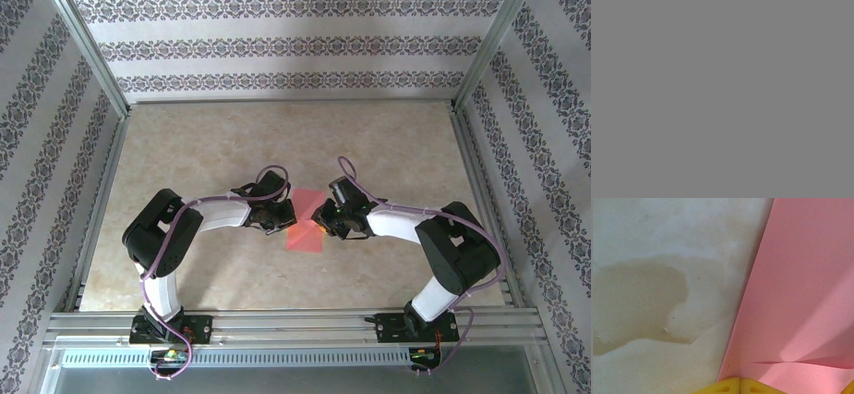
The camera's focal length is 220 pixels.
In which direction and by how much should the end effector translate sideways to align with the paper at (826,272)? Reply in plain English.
The arm's lateral step to align the jaws with the paper at (826,272) is 0.039 meters right.
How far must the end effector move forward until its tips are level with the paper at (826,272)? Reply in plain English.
To be level with the paper at (826,272), the gripper must still advance 0.028 meters.
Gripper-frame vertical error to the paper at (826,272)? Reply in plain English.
In the gripper's frame, the paper at (826,272) sits relative to its pointing line, up or down, at 0.043 meters up.
